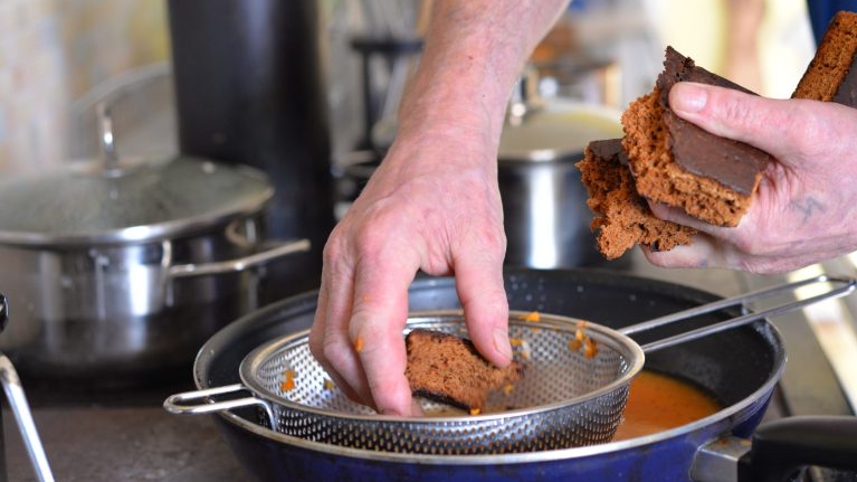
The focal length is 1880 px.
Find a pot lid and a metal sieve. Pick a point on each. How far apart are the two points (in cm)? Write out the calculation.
Pot lid: pixel (556, 131), depth ~ 143.7 cm
Metal sieve: pixel (511, 416), depth ~ 89.8 cm
Gap across the image ~ 15.3 cm
Depth gap = 143.7 - 89.8 = 53.9 cm
Total distance = sqrt(gap across the image**2 + depth gap**2) = sqrt(15.3**2 + 53.9**2) = 56.0 cm
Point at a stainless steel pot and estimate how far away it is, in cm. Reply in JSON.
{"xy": [550, 182], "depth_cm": 138.6}
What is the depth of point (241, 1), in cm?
142.3
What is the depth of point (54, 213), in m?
1.182
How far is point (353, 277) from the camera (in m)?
0.994
